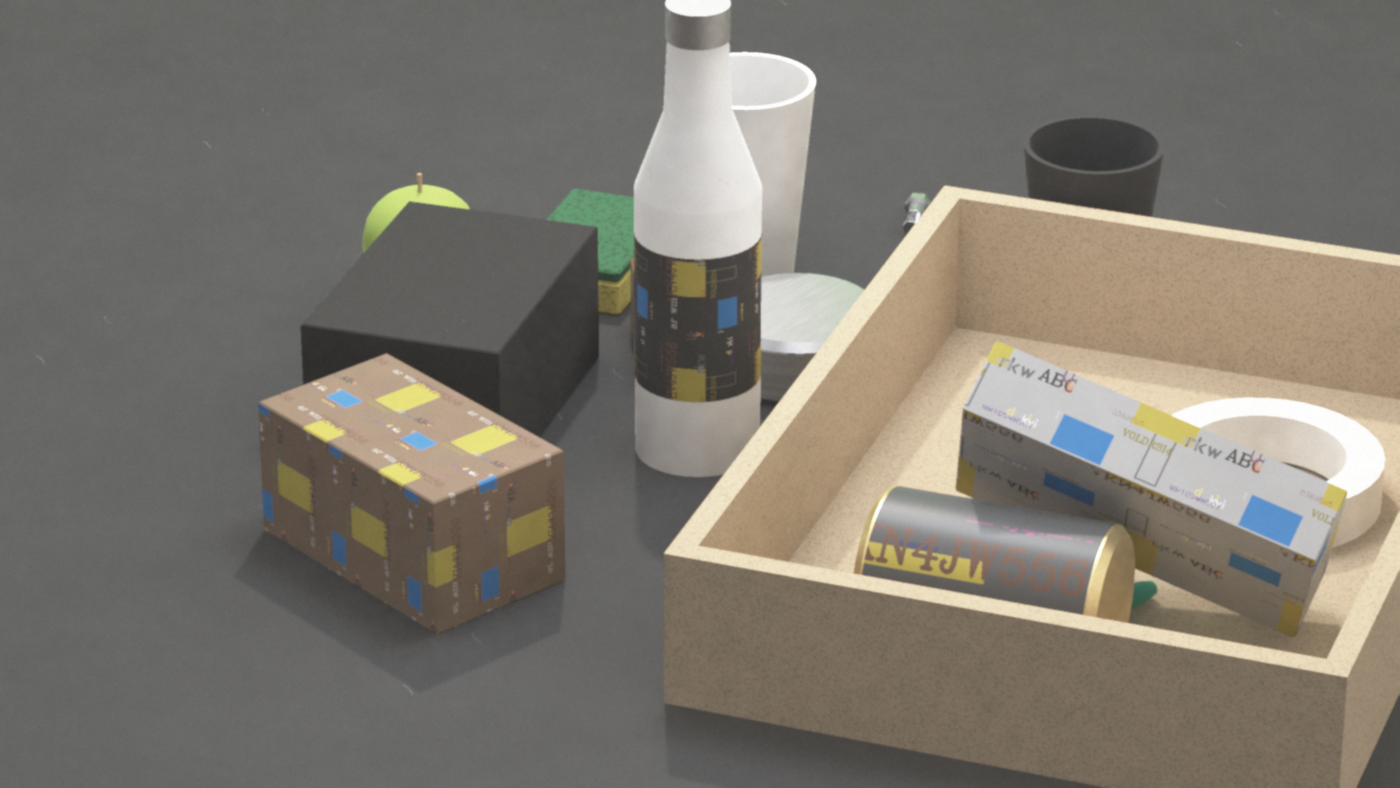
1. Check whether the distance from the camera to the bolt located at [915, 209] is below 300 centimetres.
Yes.
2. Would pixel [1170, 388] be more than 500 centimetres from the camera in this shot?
No.
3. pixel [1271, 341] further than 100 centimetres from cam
Yes.
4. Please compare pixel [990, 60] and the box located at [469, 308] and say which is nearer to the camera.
The box located at [469, 308].
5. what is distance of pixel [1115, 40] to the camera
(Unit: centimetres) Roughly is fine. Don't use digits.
Two hundred seventy-four centimetres.
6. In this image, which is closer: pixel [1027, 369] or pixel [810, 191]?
Pixel [1027, 369].
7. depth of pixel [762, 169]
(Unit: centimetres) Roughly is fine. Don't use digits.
Two hundred forty centimetres.
